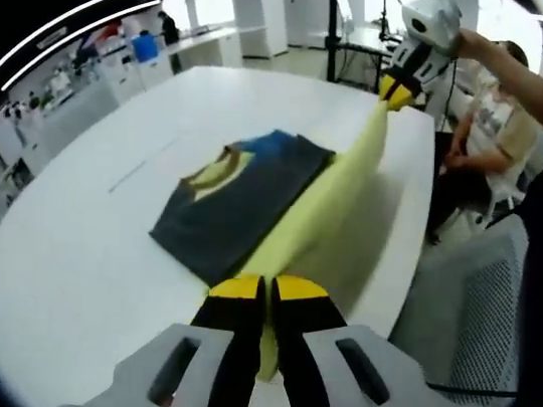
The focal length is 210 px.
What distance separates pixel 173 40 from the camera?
2.754m

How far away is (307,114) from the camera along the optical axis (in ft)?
1.651

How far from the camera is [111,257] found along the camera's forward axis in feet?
0.975

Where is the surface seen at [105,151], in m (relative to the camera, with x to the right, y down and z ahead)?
(-0.524, -0.153, 0.506)

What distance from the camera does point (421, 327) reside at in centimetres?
17.7

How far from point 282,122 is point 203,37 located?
9.969ft

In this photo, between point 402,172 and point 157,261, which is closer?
point 157,261

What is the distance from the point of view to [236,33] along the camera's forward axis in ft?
7.715

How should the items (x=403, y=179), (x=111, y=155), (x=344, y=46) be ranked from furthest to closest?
1. (x=344, y=46)
2. (x=111, y=155)
3. (x=403, y=179)

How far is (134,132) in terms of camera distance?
0.545 m

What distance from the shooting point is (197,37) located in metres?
2.476

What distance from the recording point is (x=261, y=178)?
0.361 metres

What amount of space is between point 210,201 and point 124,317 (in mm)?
242

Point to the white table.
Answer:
[77, 250]

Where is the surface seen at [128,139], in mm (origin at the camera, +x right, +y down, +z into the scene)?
(-440, -189, 526)

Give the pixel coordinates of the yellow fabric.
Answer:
(324,210)

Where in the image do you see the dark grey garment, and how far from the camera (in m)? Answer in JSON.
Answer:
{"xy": [236, 200], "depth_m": 0.334}

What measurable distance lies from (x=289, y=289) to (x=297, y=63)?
12.627 ft

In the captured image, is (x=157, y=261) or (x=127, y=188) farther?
(x=127, y=188)

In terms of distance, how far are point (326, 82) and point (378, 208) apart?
0.532 m
